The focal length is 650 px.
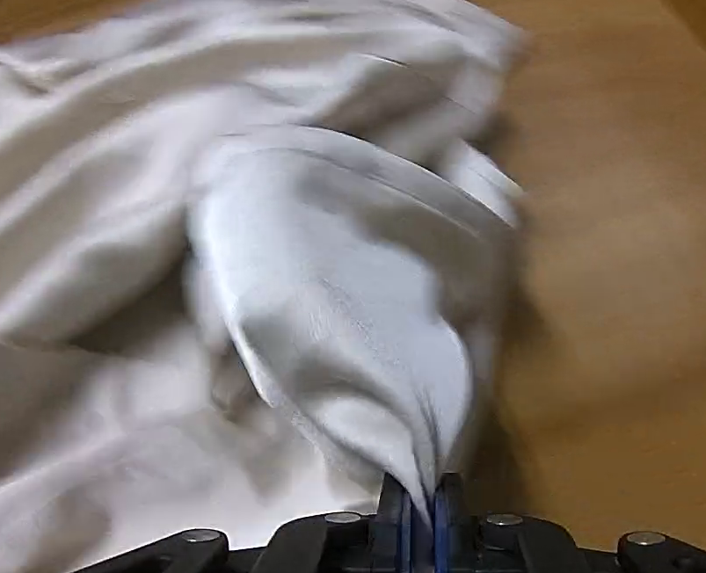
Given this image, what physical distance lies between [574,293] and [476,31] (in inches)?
5.89

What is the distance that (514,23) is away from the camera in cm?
32.5

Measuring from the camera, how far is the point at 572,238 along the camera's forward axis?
261 mm

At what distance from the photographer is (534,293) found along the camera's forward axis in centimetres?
24.8

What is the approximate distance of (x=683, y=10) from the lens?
0.345 m

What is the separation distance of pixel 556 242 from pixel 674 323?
0.194 feet

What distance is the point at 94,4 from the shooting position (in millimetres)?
333

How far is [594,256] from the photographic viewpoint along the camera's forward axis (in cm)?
25.8

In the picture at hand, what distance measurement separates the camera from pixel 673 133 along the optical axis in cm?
29.6

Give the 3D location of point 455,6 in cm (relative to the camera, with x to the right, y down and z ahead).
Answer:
(5.1, -14.7, 32.4)

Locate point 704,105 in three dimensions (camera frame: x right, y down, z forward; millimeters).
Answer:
(184, -100, 309)

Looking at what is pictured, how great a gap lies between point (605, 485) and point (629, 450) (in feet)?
0.055

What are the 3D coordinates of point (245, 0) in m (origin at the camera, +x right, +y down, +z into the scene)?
(-0.058, -0.148, 0.320)

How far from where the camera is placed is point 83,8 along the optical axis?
13.05 inches

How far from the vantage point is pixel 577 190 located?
0.273 meters
